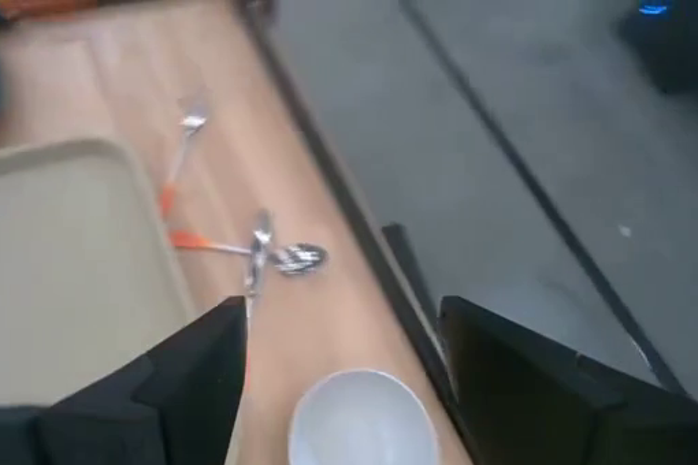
move to the white bowl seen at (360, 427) in tool frame (centimetres)	right: 6.3, down: 30.5, forward: 29.3
